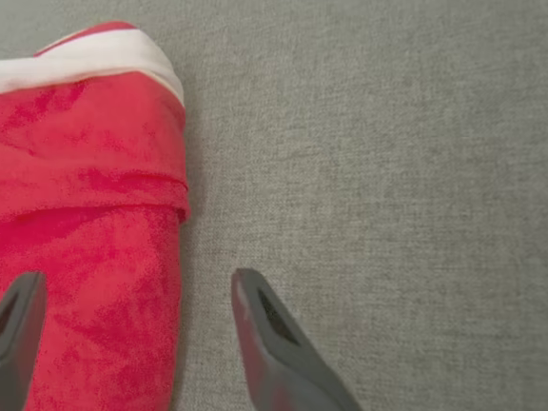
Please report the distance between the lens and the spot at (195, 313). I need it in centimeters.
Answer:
Roughly 16.5 cm
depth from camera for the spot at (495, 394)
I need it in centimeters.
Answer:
Roughly 13.0 cm
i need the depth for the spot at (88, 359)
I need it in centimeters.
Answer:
Roughly 13.8 cm
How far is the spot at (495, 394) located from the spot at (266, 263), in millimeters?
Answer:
Roughly 74 mm
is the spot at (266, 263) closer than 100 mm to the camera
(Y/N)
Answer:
N
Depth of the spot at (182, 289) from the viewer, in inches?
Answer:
Roughly 6.8 in
